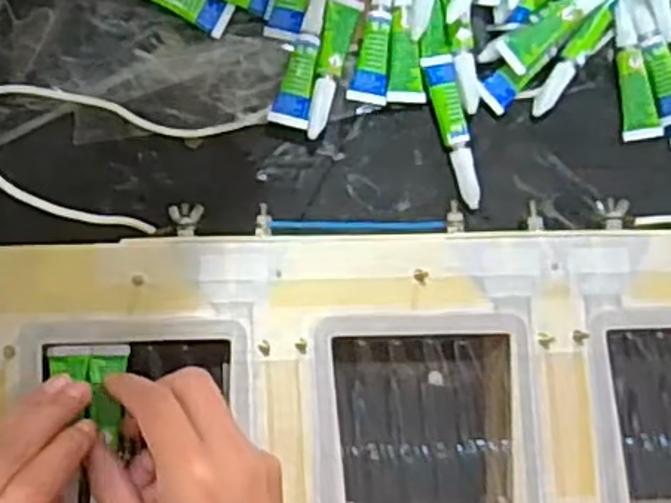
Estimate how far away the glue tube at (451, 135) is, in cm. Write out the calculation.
Endpoints: (435, 59), (474, 211)
Actual size ≈ 8.3 cm
Apparent size = √((474 - 435)² + (211 - 59)²) = 157 px
Focal length ≈ 890 px
Distance = focal length × actual size / apparent size = 890 × 8.3 / 157 = 47.1 cm
